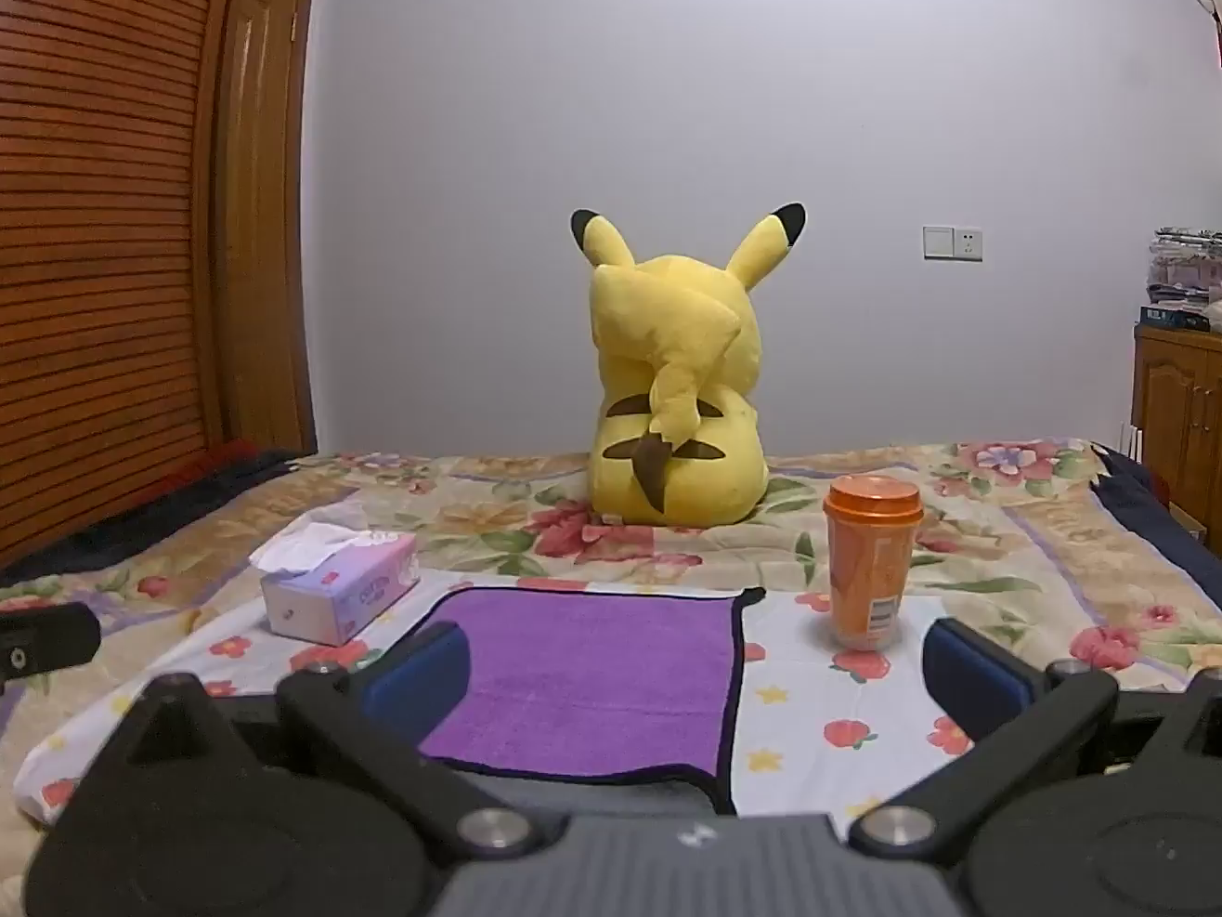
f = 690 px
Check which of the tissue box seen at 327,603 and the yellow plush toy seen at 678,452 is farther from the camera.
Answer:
the yellow plush toy
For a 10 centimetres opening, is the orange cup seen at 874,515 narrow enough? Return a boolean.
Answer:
true
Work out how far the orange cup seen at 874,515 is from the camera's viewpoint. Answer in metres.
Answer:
about 0.513 metres
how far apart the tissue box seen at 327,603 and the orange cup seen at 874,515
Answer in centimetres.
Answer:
about 46.2 centimetres
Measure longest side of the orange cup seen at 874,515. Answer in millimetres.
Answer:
about 145 millimetres
